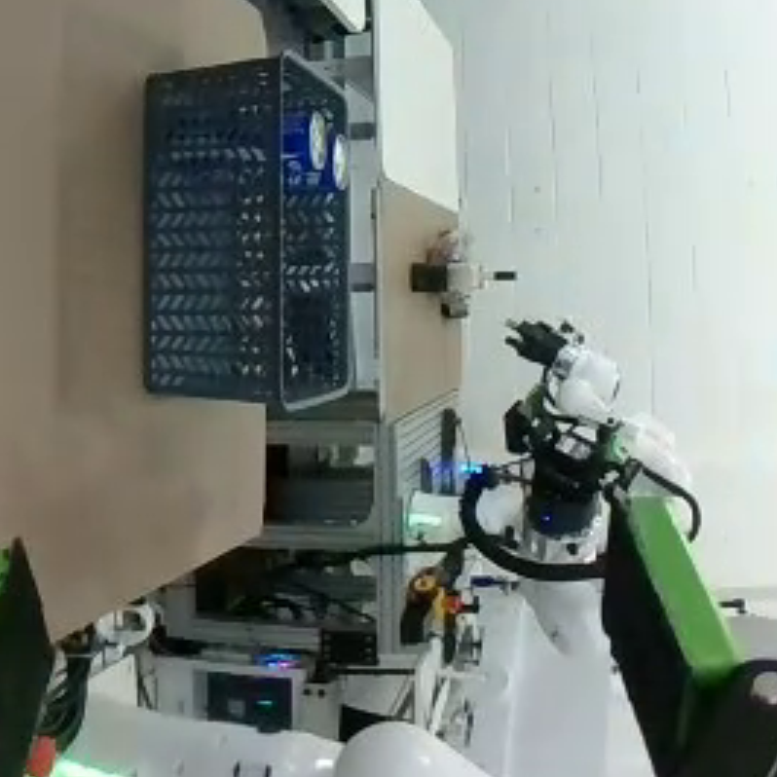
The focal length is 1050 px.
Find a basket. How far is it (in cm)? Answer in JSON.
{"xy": [249, 249], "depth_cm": 85.0}
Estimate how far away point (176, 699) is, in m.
3.012
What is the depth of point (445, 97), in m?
3.682
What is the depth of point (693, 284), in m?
4.063
